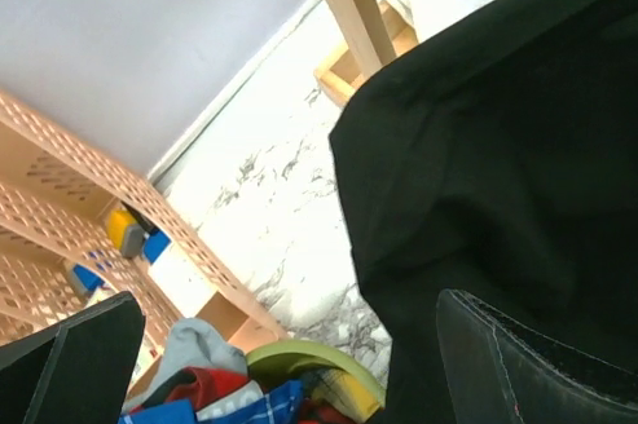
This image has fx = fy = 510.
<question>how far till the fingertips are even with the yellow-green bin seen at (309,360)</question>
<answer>8.8 cm.</answer>
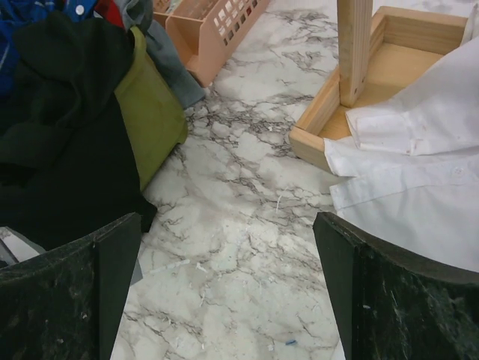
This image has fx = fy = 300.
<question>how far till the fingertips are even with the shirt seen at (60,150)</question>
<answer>13.6 cm.</answer>
